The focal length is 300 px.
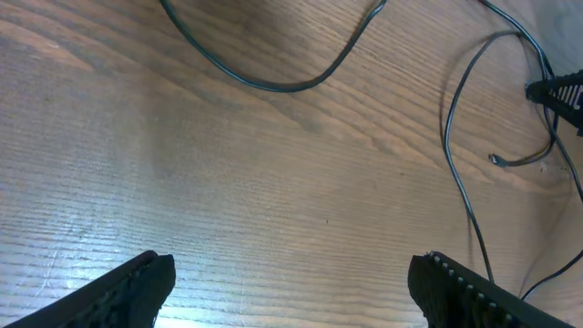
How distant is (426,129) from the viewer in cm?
33.1

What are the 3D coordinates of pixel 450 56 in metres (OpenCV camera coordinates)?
(0.184, -0.127, 0.344)

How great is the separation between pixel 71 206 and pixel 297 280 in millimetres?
186

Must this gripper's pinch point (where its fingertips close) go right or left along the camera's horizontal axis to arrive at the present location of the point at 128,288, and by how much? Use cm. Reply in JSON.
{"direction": "left", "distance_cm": 4.2}

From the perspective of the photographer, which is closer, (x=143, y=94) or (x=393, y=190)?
(x=143, y=94)

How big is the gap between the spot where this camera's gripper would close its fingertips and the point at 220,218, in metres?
0.15

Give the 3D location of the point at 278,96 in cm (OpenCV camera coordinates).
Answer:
(-1.3, -5.9, 25.6)

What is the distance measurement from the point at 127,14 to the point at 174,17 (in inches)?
1.22

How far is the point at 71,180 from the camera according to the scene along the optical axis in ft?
0.65

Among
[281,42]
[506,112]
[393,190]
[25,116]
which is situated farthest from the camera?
[506,112]

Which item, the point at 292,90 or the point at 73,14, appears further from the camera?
the point at 292,90

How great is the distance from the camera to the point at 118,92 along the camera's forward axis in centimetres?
20.7

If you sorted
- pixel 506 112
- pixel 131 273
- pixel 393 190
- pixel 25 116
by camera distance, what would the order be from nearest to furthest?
pixel 131 273
pixel 25 116
pixel 393 190
pixel 506 112

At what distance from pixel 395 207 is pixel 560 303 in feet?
1.28

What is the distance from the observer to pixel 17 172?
185 mm

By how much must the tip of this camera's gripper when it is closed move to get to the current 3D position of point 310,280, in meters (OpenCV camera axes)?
(0.016, 0.074, 0.180)

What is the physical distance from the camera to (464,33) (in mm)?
353

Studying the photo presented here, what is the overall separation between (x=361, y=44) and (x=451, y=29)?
135 millimetres

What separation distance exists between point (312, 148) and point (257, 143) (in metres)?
0.05

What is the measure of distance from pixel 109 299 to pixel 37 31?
8.06 inches

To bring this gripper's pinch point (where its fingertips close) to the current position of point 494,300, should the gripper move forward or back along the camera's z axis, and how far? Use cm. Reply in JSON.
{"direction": "back", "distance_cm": 3.2}

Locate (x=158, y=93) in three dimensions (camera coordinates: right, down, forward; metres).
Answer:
(-0.100, -0.052, 0.217)

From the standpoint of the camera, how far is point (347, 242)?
0.29 metres

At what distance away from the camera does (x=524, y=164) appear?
0.41m

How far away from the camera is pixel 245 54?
0.24 meters

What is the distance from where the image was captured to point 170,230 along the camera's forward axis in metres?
0.22

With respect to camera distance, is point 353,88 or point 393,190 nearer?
point 353,88
